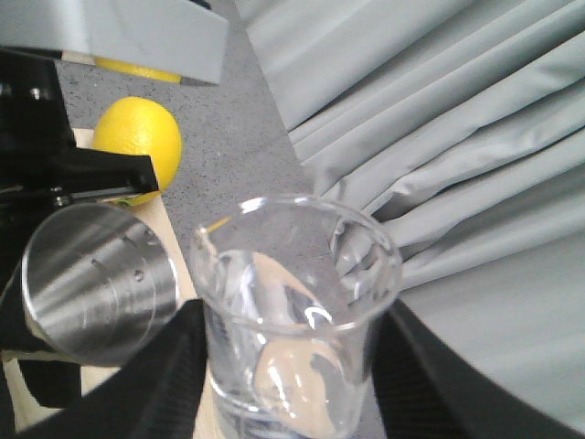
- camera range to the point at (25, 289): 4.1 inches
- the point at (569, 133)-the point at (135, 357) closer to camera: The point at (135, 357)
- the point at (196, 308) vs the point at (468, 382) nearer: The point at (468, 382)
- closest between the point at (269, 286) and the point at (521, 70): The point at (269, 286)
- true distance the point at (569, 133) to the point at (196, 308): 21.3 inches
